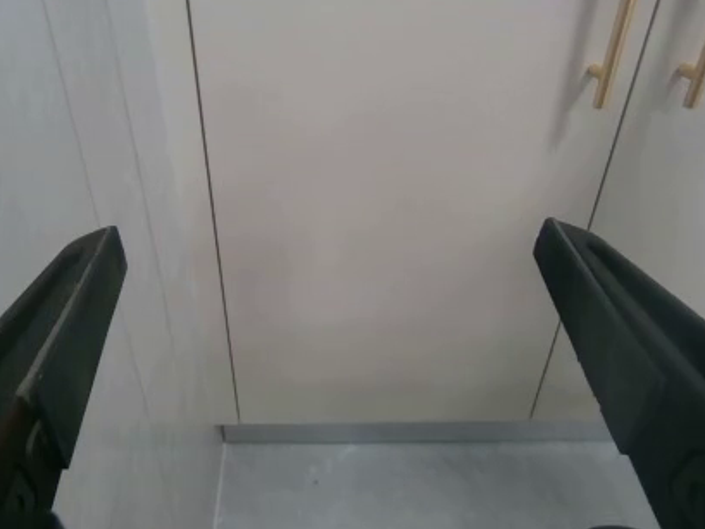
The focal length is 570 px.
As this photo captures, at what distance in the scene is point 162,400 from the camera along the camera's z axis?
0.48 meters

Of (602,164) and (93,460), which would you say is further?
(602,164)

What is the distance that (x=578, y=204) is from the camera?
24.04 inches

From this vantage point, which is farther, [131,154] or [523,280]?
[523,280]

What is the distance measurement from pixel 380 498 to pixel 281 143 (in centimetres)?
53.6

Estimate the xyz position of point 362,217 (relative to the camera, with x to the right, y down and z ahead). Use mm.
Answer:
(8, -49, 592)

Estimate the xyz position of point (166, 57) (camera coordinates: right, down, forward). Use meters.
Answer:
(-0.165, -0.183, 0.478)

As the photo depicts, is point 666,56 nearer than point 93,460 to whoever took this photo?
No

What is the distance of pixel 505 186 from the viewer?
58.9 cm

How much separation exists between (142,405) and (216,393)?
31.9 centimetres

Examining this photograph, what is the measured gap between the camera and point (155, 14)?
45.7 centimetres

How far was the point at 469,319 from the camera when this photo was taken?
2.258 ft

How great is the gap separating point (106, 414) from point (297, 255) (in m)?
0.31

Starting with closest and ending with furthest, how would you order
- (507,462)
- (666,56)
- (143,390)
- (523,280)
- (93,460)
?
(93,460), (143,390), (666,56), (523,280), (507,462)

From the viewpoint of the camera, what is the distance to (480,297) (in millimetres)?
670

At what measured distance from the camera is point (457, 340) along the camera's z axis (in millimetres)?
707

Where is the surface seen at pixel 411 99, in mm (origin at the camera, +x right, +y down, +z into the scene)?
(51, -153, 524)

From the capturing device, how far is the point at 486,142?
558 mm

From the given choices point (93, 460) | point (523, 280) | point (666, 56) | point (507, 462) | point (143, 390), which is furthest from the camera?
point (507, 462)

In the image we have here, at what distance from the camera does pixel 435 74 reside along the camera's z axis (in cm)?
51.4

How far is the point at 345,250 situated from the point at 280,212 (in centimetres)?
8.5

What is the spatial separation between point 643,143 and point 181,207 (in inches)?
18.32

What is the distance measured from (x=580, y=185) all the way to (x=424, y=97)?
19.3 centimetres
